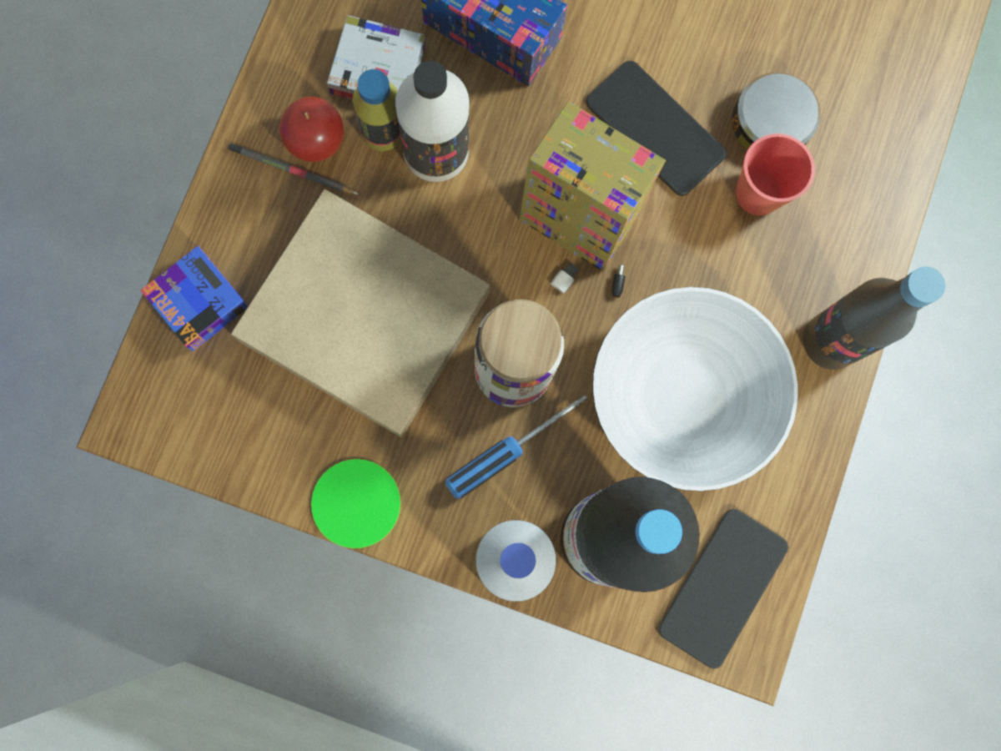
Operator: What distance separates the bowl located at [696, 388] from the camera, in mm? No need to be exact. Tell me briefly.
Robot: It's 1088 millimeters away.
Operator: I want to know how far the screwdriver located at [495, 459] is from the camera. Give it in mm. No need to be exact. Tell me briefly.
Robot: 1051 millimeters, roughly.
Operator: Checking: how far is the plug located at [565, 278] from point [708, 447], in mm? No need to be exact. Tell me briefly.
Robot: Around 221 millimeters.
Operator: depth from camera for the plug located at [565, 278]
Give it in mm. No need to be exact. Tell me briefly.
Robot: Approximately 1099 millimeters.
